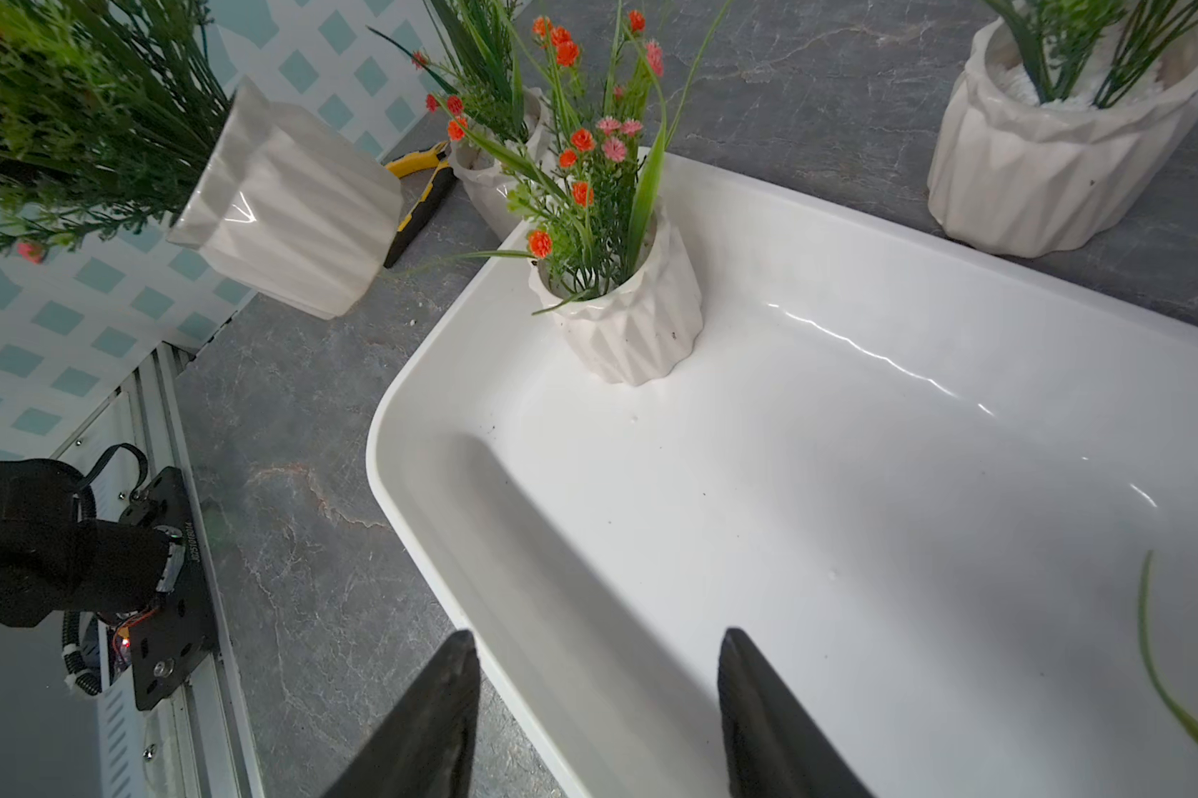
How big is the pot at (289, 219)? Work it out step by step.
Real span ≈ 8.7 cm
Edges: (255, 288), (331, 129)
Apparent span = √((331 - 255)² + (288 - 129)²) = 176 px
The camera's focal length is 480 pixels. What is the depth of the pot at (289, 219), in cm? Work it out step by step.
Distance = focal length × real span / apparent span = 480 × 8.7 / 176 = 23.7 cm
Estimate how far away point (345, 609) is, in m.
0.329
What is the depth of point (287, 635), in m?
0.339
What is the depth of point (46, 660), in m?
0.428
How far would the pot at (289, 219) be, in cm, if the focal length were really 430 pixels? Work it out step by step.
Distance = focal length × real span / apparent span = 430 × 8.7 / 176 = 21.3 cm
